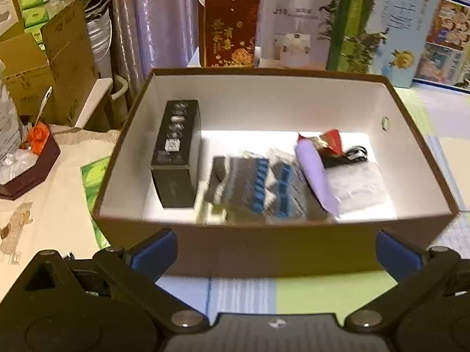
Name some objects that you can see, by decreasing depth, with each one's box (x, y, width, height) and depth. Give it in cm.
- red snack packet: [27, 122, 22, 33], 73.2 cm
- open cardboard box: [93, 68, 365, 209], 44.9 cm
- red snack packet: [297, 129, 47, 27], 43.0 cm
- clear plastic bag: [326, 162, 63, 52], 38.9 cm
- purple object: [295, 139, 44, 77], 38.6 cm
- black box: [151, 100, 50, 108], 31.6 cm

